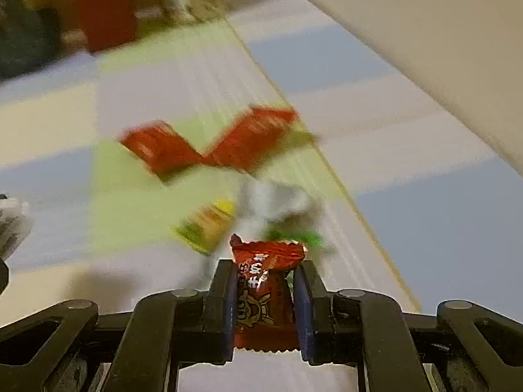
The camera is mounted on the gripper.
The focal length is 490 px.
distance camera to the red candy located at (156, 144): 36.7 cm
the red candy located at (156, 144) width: 3.3 cm
